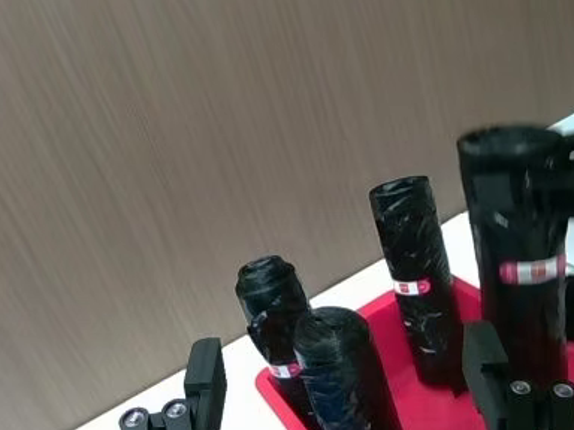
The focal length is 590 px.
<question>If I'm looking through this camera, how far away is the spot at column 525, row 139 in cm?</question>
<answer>27.5</answer>
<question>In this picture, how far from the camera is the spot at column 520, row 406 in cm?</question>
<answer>15.4</answer>
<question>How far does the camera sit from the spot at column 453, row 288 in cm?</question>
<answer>45.3</answer>
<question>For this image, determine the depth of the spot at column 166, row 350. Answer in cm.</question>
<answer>59.8</answer>
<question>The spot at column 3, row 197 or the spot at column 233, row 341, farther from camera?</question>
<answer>spot at column 233, row 341</answer>
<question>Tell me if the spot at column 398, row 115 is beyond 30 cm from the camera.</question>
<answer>yes</answer>
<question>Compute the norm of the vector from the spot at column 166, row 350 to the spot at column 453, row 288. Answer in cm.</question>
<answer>29.4</answer>
